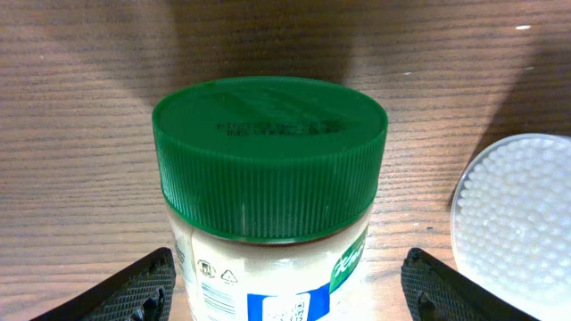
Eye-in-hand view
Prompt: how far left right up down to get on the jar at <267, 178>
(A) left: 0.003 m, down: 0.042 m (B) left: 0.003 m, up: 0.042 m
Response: (B)

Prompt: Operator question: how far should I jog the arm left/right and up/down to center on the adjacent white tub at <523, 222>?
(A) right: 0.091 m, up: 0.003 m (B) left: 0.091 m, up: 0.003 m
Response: (A)

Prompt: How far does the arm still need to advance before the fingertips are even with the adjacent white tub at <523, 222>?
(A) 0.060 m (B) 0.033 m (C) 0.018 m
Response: (C)

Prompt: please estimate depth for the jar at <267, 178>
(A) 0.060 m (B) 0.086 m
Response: (A)

